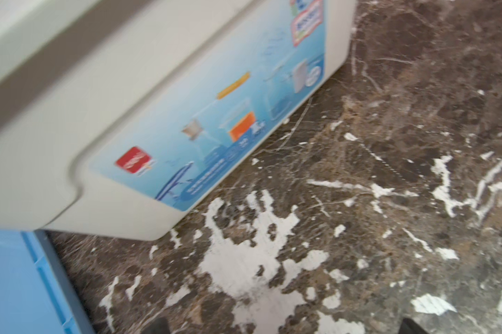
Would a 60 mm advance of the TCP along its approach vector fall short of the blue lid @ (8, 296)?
yes

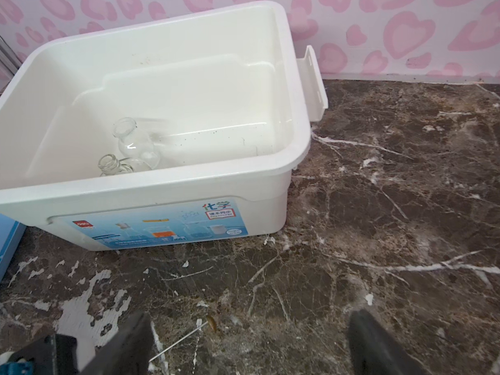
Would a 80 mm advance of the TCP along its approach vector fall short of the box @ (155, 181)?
yes

